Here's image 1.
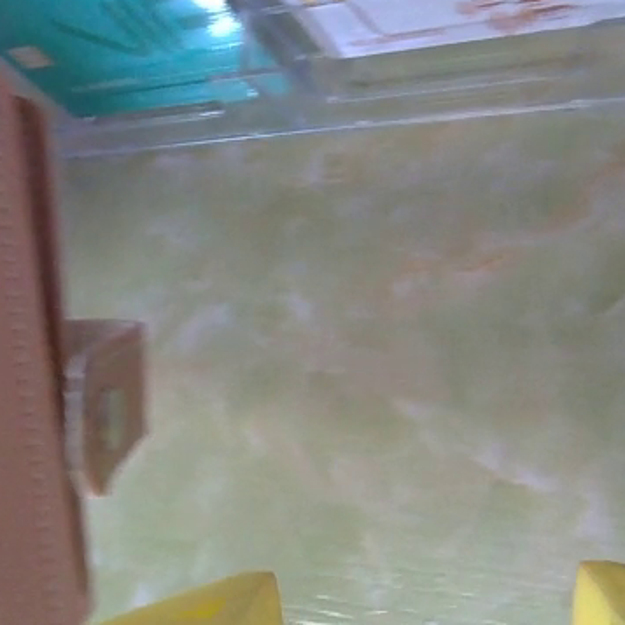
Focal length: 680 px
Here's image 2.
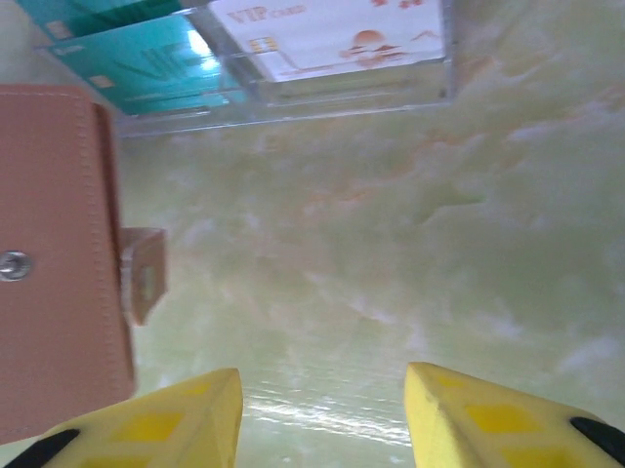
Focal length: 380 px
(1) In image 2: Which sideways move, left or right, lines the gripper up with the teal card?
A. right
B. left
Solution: B.
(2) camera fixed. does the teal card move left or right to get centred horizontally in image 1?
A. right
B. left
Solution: A.
